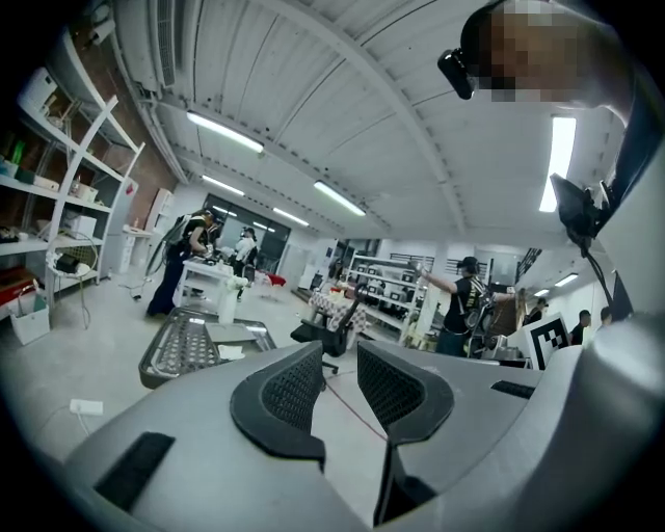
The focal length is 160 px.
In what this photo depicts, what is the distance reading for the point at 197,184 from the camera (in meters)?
3.555

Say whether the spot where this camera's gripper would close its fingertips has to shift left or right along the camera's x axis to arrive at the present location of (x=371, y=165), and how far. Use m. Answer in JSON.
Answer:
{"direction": "right", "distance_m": 0.525}

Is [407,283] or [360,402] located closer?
[360,402]

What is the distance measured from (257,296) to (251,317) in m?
1.449

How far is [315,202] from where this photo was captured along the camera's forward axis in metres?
3.963

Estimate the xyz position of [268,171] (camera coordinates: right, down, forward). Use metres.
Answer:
(-1.488, -2.047, 3.012)

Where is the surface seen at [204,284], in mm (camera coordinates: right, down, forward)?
(-1537, 230, 1507)

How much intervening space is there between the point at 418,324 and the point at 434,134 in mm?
3110

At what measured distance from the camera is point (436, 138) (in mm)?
1266

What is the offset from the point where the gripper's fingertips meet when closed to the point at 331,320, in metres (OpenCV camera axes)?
(-0.068, 0.765, 2.100)

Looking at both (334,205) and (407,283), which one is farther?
(334,205)

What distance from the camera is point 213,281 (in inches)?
68.72

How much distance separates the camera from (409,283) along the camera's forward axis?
9.208 feet

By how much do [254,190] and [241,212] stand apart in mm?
1283

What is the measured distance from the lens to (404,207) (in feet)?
9.488

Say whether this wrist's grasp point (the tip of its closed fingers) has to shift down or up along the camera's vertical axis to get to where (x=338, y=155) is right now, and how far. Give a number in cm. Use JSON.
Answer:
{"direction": "up", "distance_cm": 171.0}

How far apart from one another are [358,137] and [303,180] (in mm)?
1713

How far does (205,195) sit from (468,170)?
244.27 inches

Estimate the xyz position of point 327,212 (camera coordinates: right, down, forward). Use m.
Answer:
(-0.240, -1.520, 4.431)

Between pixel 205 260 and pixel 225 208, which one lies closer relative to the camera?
pixel 205 260

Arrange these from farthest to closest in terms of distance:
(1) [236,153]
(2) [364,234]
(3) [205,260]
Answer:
1. (2) [364,234]
2. (1) [236,153]
3. (3) [205,260]

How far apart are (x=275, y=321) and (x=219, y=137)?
11.940 feet

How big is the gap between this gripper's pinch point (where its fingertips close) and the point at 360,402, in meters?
1.773

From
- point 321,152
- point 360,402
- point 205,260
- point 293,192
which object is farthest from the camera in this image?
point 293,192

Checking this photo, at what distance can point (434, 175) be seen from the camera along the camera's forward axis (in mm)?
1805

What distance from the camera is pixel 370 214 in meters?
3.549

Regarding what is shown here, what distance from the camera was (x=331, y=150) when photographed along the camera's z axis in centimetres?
201.3
